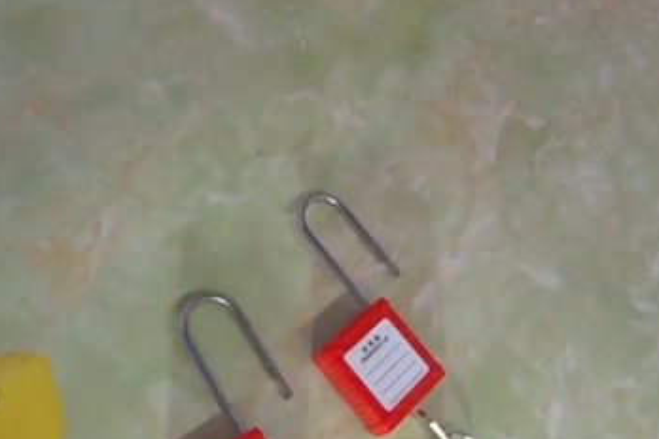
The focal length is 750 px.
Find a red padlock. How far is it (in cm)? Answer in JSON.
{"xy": [379, 366], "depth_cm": 32.1}
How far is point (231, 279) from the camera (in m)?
0.333
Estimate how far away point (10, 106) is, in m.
0.326
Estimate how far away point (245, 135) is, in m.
0.365
